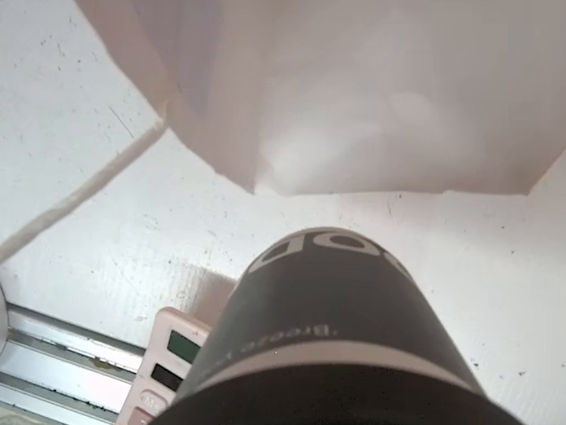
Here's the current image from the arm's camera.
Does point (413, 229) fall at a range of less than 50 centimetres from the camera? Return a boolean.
true
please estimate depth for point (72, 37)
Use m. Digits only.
0.334
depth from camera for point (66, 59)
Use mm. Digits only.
336
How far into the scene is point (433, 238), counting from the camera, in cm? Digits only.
30.2
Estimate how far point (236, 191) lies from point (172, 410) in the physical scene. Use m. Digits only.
0.248
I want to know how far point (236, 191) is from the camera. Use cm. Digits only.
32.2
